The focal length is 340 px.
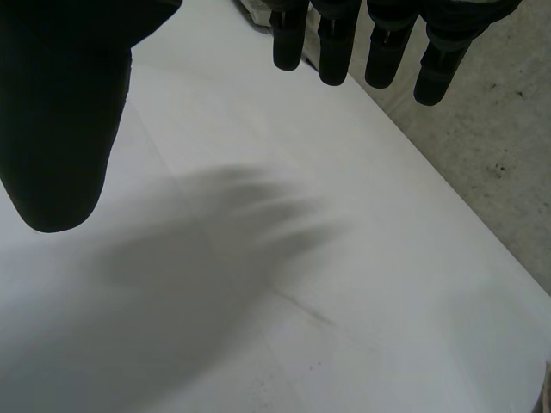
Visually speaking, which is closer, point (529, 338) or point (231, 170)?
point (231, 170)

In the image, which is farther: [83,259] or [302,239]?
[302,239]

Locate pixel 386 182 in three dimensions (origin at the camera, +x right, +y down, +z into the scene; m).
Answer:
(0.137, -0.025, 0.405)

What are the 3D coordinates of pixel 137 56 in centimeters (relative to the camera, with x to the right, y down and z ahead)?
(-10.5, -11.4, 26.1)

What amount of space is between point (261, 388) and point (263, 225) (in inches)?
3.88

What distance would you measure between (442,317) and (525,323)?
18.5 cm

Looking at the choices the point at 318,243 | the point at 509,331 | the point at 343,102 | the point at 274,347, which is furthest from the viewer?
the point at 343,102

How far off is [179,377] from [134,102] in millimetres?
172

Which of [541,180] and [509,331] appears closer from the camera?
[509,331]

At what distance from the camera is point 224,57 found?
1.165 ft

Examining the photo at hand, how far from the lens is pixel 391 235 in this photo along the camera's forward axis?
0.32 m

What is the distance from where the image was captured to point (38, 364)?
0.369ft

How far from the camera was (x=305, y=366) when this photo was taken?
0.566 ft

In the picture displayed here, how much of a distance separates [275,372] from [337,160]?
0.801 ft

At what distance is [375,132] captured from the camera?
0.52 m

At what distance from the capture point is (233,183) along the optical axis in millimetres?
231

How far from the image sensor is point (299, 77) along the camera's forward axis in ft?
1.51

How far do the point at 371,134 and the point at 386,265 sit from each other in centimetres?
26.9

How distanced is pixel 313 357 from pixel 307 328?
16 millimetres

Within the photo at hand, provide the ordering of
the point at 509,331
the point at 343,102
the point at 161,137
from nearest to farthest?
the point at 161,137 → the point at 509,331 → the point at 343,102

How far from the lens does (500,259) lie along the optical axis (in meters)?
0.49

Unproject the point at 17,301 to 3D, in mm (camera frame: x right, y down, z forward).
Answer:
(-91, 35, 120)

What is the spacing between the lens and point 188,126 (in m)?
0.24
